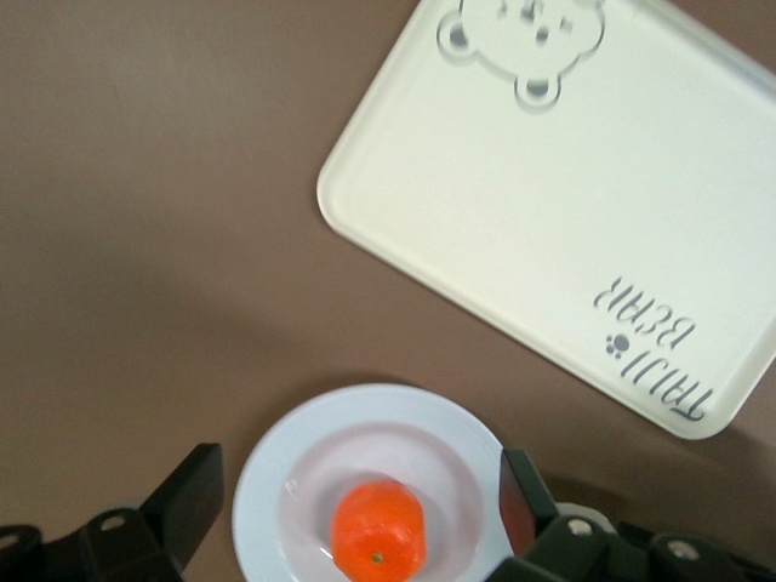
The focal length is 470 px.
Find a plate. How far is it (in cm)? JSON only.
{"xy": [354, 435], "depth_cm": 36.6}
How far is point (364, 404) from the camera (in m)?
0.35
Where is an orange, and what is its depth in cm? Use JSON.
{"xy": [378, 534], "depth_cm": 33.3}
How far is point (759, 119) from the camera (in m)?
0.35
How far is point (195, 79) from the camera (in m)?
0.35
